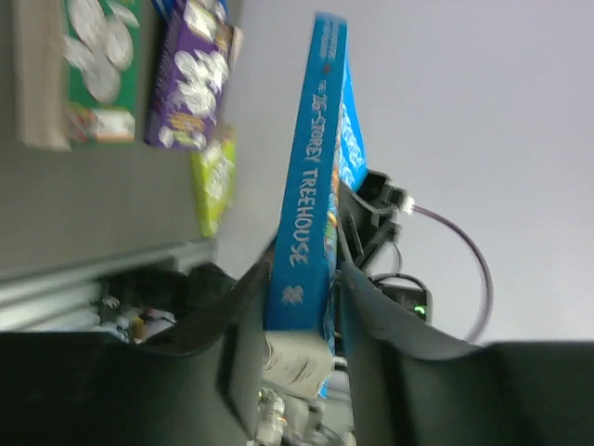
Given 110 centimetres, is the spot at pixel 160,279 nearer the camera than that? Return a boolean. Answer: True
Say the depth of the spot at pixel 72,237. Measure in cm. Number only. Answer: 39.6
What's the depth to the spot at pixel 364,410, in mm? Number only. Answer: 93
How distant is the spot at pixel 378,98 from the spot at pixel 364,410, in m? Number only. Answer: 0.795
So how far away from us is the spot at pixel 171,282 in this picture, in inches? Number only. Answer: 20.8
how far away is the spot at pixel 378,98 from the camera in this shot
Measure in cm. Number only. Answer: 80.1
